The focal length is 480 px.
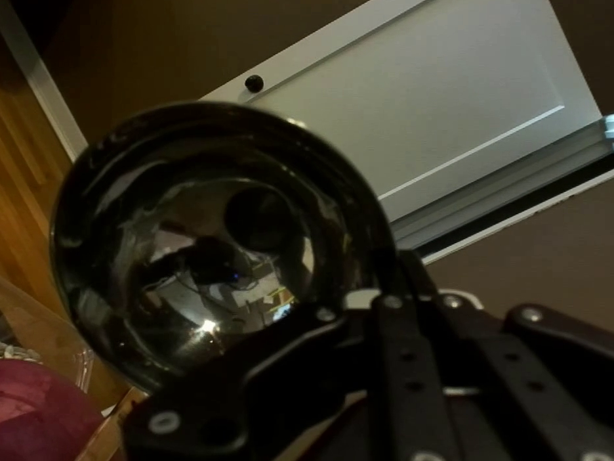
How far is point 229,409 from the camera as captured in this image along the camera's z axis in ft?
0.291

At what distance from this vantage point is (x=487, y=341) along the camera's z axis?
0.102 meters

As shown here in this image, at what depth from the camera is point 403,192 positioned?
2337 millimetres

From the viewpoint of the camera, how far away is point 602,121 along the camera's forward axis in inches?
91.49

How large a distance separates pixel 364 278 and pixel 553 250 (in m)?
0.784

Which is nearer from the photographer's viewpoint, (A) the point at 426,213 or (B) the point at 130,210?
(B) the point at 130,210

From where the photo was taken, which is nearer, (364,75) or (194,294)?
(194,294)

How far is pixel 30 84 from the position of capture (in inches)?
94.38

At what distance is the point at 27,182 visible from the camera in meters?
1.928

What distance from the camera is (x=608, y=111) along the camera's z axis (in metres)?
2.316

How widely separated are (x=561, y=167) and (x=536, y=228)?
5.402 ft

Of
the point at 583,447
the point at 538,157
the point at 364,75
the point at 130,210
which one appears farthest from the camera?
the point at 538,157

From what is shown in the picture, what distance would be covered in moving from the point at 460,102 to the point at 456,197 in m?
0.464

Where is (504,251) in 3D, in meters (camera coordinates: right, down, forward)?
(0.388, 0.042, 0.947)

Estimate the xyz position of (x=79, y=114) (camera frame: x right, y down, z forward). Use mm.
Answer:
(-1150, -586, 2431)

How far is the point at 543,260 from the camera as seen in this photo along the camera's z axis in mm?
843

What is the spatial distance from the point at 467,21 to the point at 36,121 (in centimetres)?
203.3
